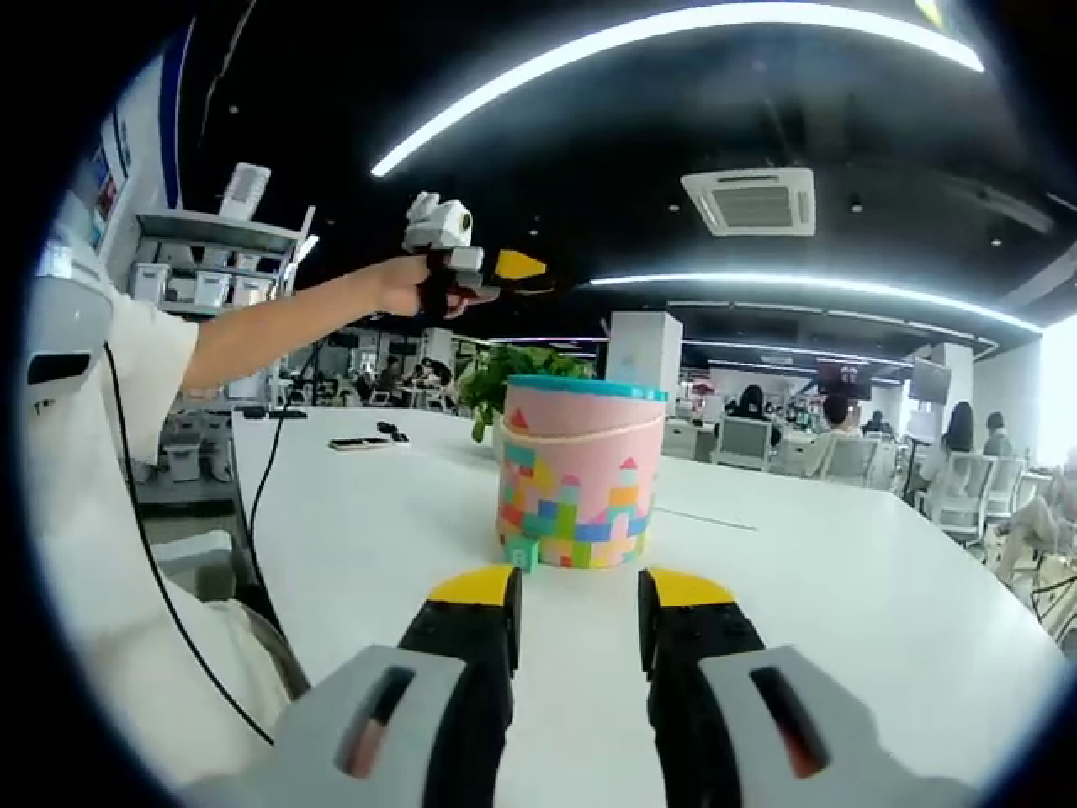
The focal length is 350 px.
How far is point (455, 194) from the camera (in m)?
2.796
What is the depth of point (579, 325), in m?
5.447
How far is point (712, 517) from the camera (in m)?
0.567
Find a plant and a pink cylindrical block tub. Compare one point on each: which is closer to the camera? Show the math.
Plant: pixel (483, 386), depth ~ 83.7 cm
Pink cylindrical block tub: pixel (581, 438), depth ~ 35.1 cm
Comparison: 35.1 < 83.7
Closer to the camera: pink cylindrical block tub
